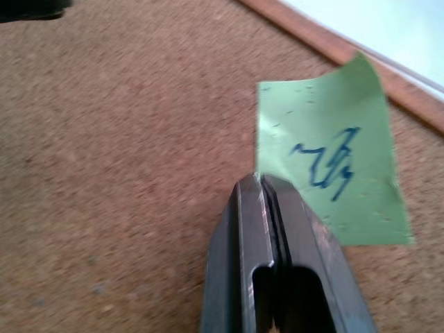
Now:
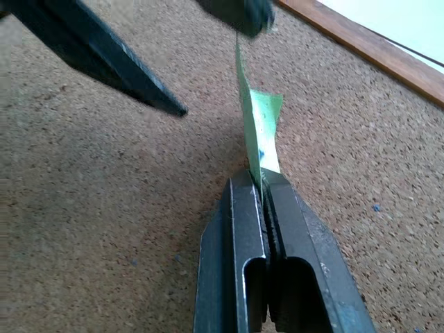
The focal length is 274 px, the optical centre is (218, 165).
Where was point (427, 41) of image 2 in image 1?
[366, 37]
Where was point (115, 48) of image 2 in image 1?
moved
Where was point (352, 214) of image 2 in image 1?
hidden
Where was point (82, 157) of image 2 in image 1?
out of view
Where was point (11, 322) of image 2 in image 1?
out of view
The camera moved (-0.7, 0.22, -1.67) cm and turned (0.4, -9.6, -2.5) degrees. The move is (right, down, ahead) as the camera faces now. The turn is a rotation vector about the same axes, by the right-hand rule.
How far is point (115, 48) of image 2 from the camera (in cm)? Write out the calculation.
Match in image 1: it moved, so can't triangulate
Estimated depth: about 8.1 cm
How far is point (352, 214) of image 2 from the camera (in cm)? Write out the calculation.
Match in image 1: hidden, so can't triangulate
Estimated depth: about 11.5 cm
